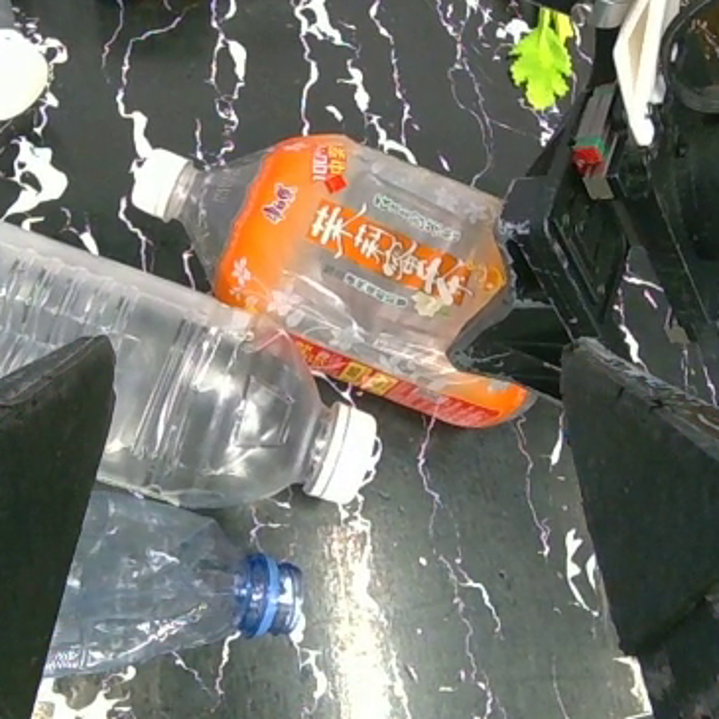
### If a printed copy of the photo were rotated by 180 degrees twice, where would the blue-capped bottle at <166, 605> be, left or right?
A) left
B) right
A

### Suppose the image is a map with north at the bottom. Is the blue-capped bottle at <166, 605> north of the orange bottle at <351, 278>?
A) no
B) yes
B

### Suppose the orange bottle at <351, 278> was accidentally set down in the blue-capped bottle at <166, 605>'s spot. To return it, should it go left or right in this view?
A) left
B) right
B

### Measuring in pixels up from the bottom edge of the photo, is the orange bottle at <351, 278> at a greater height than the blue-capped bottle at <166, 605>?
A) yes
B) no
A

